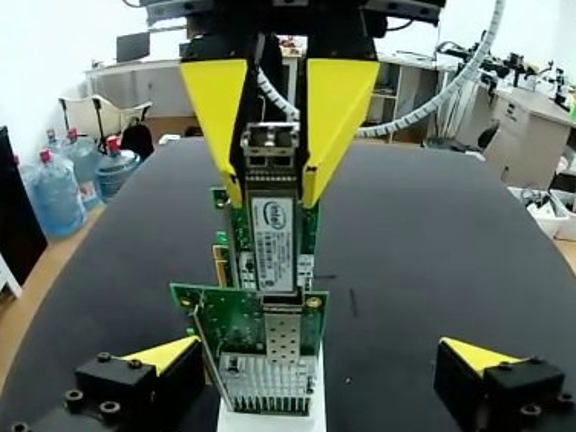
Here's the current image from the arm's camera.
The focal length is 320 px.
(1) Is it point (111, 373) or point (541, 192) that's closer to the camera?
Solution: Going with point (111, 373).
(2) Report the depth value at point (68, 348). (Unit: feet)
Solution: Roughly 0.8ft from the viewpoint.
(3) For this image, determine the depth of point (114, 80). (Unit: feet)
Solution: 8.6ft.
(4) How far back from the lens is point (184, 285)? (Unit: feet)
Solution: 0.4ft or so.
